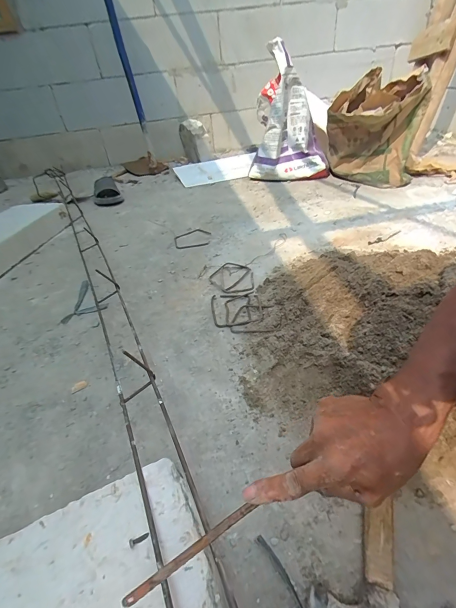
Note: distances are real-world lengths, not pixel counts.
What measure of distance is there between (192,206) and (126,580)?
3.517 feet

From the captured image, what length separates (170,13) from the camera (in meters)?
1.557

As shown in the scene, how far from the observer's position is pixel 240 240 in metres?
0.916

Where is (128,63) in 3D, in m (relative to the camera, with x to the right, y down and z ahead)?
(-0.498, -1.203, 1.545)

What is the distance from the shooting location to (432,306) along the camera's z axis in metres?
0.492

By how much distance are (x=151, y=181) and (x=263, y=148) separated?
1.807ft

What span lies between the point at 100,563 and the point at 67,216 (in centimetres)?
108.1

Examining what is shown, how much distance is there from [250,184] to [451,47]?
84.8cm

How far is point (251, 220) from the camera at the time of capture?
1.006 meters

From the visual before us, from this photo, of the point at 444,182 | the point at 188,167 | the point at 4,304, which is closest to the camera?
the point at 4,304

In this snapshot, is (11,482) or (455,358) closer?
(455,358)

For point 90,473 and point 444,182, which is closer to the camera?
point 90,473

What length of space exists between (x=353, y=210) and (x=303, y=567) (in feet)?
3.232

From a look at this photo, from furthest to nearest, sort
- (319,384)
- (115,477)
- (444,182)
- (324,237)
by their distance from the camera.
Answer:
(444,182) → (324,237) → (319,384) → (115,477)

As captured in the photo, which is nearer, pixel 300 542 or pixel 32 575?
pixel 32 575

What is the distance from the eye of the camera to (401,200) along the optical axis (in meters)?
1.068

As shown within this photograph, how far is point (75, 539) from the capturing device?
29.3 centimetres

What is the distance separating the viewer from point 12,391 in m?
0.543

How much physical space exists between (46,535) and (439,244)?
97.9 cm

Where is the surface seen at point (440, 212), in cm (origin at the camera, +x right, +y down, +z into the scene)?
(66.6, -28.8, 97.0)

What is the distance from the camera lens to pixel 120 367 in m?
0.561

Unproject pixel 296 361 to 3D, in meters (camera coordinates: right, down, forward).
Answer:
(0.116, 0.096, 0.521)

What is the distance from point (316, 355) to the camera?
51.3 centimetres
